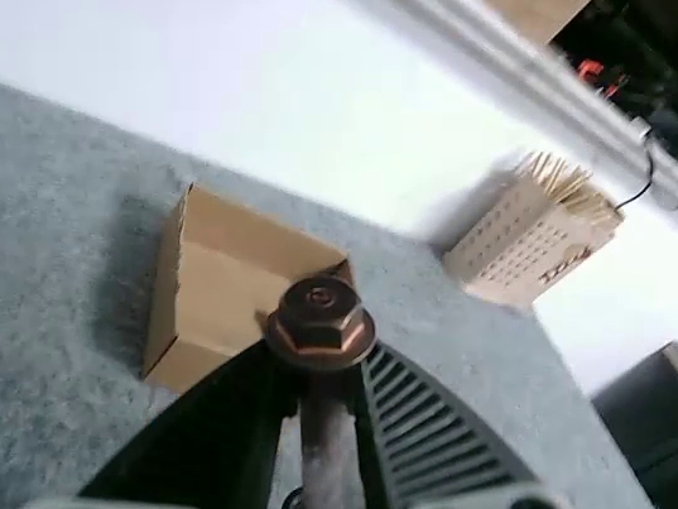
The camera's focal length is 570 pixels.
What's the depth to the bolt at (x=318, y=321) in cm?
10.7 centimeters.
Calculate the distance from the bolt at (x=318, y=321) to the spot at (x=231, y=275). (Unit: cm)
37.2 centimeters.
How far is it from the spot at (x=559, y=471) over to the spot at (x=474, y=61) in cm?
41.5 centimeters.
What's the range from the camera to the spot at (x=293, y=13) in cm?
48.3 centimeters.
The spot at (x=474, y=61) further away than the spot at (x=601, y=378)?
No.
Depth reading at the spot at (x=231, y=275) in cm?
47.0 centimeters.
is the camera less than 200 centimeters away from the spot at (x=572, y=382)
Yes.
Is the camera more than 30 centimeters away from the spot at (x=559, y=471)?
Yes.
